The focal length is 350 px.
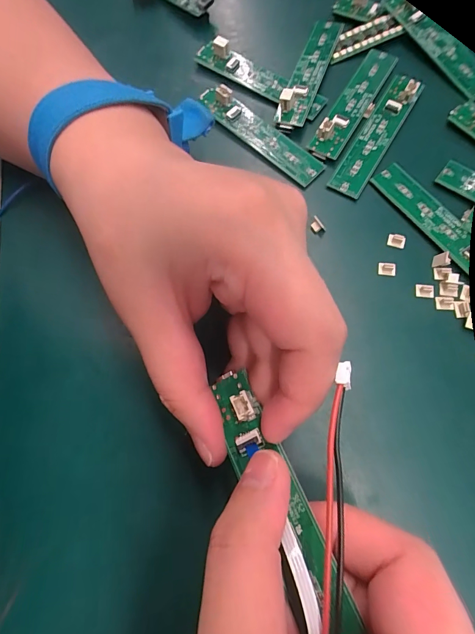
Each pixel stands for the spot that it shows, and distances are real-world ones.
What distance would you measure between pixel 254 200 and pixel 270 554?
89 mm

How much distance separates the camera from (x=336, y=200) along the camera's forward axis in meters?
0.184

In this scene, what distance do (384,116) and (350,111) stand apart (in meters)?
0.018

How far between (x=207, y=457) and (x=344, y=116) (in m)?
0.184

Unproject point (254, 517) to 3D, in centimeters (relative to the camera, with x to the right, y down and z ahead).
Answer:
(0.4, 5.3, 9.4)

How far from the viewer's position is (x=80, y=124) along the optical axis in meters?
0.125

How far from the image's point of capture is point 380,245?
0.174 m

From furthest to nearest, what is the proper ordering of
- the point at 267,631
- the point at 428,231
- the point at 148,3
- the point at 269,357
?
1. the point at 148,3
2. the point at 428,231
3. the point at 269,357
4. the point at 267,631

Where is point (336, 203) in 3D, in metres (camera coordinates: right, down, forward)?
(0.051, -0.059, 0.184)

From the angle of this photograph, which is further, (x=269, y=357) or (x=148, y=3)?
(x=148, y=3)

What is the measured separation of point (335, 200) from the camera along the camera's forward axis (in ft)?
0.605

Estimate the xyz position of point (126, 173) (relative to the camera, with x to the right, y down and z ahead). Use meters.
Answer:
(-0.036, -0.046, 0.113)

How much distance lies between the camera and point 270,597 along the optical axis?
83mm

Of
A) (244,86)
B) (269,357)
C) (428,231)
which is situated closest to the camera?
(269,357)

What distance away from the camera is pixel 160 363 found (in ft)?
0.363

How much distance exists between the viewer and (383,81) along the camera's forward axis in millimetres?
200

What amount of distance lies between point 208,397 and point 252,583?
51mm

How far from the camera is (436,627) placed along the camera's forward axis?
0.078m

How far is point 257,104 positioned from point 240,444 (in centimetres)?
18.4

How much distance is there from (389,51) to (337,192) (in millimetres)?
99

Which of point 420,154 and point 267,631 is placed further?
point 420,154

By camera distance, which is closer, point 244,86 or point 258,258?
point 258,258

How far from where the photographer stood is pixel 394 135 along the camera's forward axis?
0.189 metres
